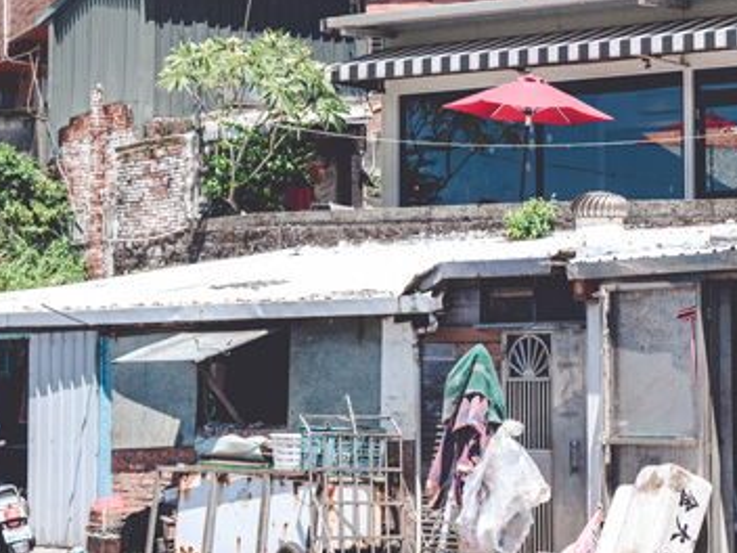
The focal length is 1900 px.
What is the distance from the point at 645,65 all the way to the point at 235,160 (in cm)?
613

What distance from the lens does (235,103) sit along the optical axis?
27.8 m

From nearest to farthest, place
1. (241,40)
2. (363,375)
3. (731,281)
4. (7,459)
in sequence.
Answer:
1. (731,281)
2. (363,375)
3. (7,459)
4. (241,40)

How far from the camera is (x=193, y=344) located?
2033 cm

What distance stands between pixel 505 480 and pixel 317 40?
1526 centimetres

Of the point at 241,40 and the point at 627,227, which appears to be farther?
the point at 241,40

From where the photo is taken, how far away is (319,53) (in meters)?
30.2

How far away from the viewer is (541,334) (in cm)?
1838

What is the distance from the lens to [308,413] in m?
20.1

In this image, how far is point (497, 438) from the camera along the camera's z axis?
53.6 feet

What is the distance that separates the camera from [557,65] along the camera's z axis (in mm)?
25086

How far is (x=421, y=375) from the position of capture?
19.2m

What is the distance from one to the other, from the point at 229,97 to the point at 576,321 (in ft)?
36.3

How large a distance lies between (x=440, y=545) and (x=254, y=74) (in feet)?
39.7

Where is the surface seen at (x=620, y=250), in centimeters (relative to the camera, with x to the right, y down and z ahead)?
(226, -23, 1689)

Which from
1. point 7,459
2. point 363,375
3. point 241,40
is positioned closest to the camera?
point 363,375

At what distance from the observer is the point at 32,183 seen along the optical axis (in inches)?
1198

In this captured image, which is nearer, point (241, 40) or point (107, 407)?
point (107, 407)

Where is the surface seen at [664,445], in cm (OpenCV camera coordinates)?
(254, 145, 1626)

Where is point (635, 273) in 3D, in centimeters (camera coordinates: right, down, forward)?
(234, -2, 1654)

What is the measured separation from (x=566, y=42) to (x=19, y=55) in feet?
57.2

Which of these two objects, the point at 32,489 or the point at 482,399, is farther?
the point at 32,489

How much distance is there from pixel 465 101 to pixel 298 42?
5.83 metres
